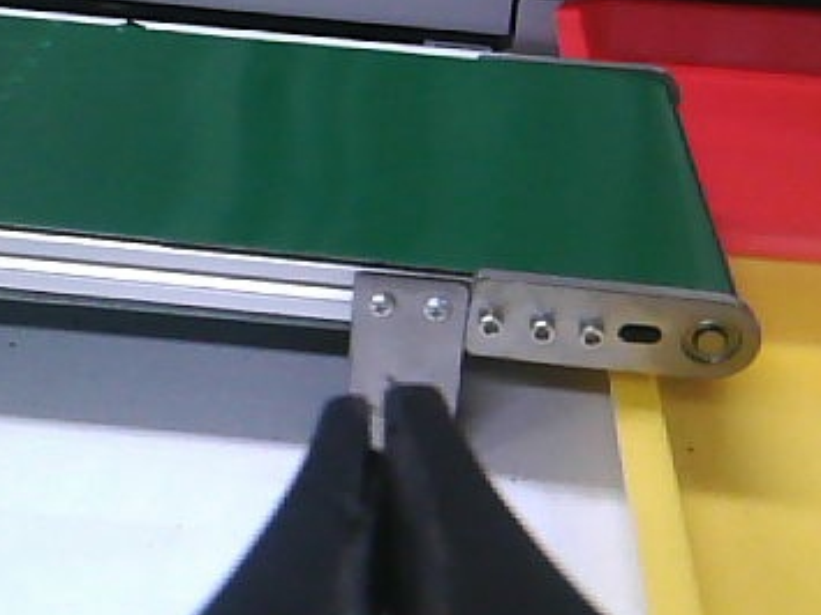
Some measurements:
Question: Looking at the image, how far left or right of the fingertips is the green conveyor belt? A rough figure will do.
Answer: left: 9 centimetres

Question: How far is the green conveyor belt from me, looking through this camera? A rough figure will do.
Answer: 38 centimetres

